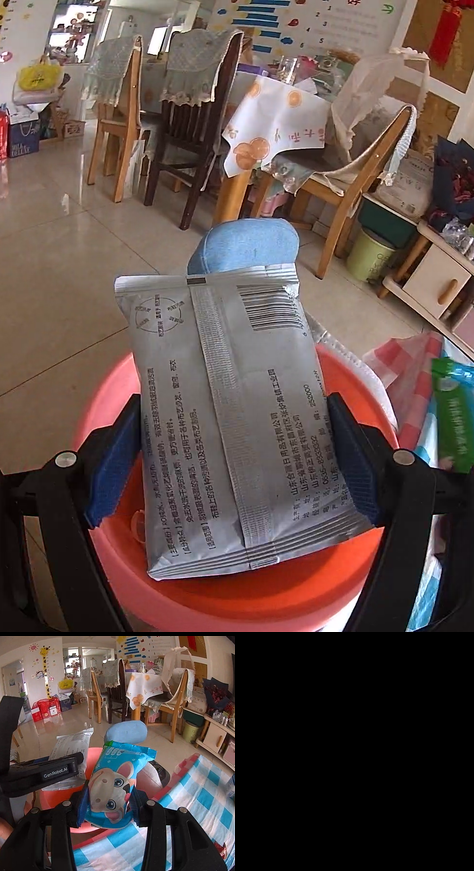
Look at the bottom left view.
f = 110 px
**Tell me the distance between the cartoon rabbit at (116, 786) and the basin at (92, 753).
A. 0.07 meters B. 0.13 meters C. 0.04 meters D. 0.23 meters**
D.

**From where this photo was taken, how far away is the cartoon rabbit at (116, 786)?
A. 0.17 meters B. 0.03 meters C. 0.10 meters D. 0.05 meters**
C.

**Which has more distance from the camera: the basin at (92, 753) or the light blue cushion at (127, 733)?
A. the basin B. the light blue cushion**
B.

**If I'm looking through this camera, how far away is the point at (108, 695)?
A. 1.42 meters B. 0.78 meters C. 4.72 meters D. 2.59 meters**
A.

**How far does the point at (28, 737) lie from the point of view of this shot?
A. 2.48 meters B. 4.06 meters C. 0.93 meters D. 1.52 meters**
D.

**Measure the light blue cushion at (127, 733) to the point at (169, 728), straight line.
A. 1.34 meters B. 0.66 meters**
A.

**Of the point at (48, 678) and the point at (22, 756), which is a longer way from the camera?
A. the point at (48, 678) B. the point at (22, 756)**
A.

